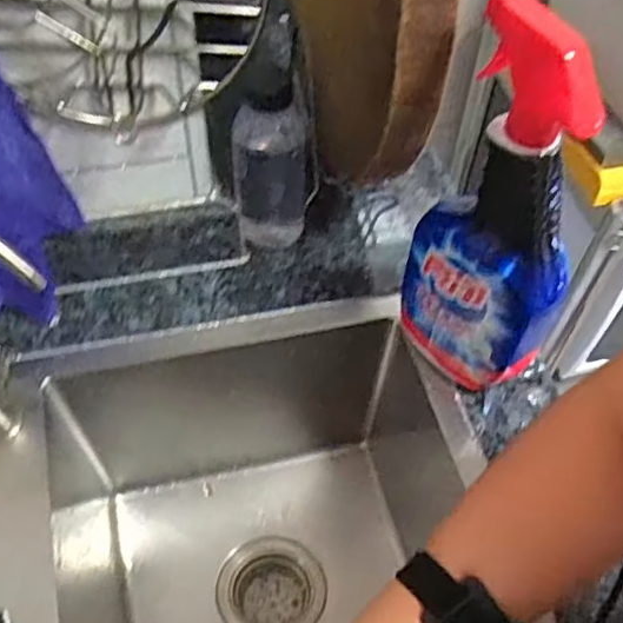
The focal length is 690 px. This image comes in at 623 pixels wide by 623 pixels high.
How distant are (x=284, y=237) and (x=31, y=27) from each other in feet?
0.904

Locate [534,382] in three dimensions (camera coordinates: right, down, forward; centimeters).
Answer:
(19.4, 6.5, 58.9)

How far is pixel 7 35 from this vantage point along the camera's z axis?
0.487 metres

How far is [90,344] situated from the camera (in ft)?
1.980

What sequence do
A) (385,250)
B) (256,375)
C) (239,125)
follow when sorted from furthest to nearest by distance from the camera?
(256,375) → (385,250) → (239,125)

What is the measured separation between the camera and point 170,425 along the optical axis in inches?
31.59

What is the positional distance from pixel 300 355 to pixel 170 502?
8.82 inches

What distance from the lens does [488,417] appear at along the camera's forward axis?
0.566m

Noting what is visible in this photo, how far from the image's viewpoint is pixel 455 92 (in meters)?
1.094

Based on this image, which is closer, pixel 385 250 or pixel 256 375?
pixel 385 250

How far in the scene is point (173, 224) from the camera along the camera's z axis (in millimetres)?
624

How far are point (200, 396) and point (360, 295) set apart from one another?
0.869 feet

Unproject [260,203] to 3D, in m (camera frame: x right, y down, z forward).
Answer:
(-0.046, -0.095, 0.674)

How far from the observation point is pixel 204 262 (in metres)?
0.654

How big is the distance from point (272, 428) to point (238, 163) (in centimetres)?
32.6

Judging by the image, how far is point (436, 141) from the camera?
1177mm

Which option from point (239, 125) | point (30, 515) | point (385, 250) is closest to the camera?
point (30, 515)

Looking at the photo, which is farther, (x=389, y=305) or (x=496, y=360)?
(x=389, y=305)

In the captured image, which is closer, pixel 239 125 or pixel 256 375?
pixel 239 125

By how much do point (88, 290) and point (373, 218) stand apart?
0.965 feet

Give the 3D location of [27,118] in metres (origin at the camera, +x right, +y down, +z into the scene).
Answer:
(-0.200, -0.131, 0.523)

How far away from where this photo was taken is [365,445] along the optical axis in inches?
30.42
